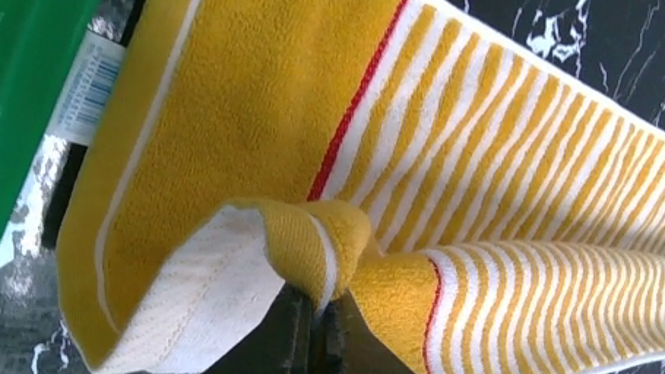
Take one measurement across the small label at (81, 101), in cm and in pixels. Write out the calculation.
Real size ≈ 3.4 cm
Endpoints: (67, 138), (106, 39)
Size in pixels = √((106 - 67)² + (138 - 39)²) = 106 px
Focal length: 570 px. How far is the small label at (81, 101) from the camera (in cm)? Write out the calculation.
Distance from the camera = focal length × real size / size in pixels = 570 × 3.4 / 106 = 18.3 cm
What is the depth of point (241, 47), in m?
0.196
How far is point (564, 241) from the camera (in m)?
0.365
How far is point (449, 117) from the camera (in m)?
0.261
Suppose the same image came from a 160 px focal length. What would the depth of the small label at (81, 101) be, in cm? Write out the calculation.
Distance from the camera = focal length × real size / size in pixels = 160 × 3.4 / 106 = 5.1 cm
